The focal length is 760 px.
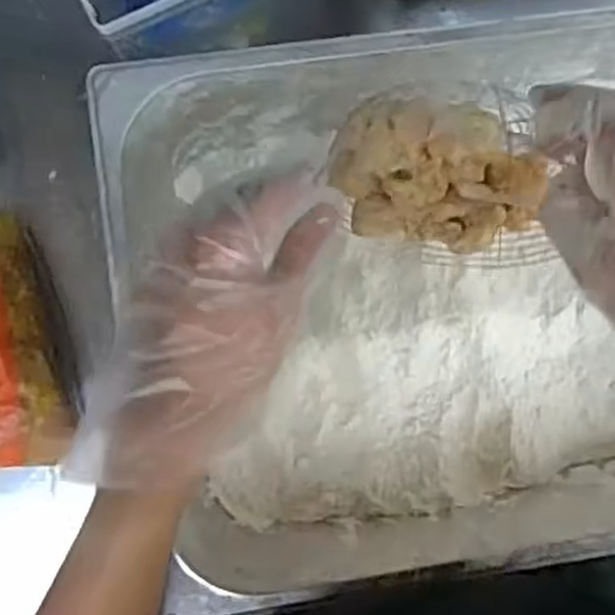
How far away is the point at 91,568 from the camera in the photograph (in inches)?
14.83

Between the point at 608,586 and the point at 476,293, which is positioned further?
the point at 476,293

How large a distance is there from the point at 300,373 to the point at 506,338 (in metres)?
0.153

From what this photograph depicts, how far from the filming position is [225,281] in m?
0.369

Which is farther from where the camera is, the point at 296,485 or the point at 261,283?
the point at 296,485

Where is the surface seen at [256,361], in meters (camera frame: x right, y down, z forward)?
(-0.024, 0.026, 0.379)

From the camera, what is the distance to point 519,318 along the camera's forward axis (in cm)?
56.0

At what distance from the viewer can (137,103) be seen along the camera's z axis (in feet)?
1.480

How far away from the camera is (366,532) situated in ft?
1.684

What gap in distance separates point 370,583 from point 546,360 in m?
0.226

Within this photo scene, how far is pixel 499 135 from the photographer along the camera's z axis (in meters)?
0.416

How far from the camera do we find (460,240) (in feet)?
1.580

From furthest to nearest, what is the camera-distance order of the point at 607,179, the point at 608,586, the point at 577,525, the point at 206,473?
the point at 206,473
the point at 577,525
the point at 608,586
the point at 607,179

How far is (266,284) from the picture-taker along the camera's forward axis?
379 mm

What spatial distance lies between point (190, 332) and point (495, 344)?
10.62 inches

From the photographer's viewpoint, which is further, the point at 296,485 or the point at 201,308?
the point at 296,485

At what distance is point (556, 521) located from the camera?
48.6cm

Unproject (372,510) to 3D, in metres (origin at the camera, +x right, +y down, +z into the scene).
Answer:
(0.045, 0.136, 0.525)

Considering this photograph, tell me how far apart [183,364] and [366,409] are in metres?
0.229

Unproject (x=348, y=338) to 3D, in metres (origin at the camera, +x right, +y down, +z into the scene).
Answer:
(0.031, 0.022, 0.569)

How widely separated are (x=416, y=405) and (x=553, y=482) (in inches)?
4.26

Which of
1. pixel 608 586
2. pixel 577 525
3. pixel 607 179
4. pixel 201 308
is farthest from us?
pixel 577 525

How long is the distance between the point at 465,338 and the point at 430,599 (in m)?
0.194
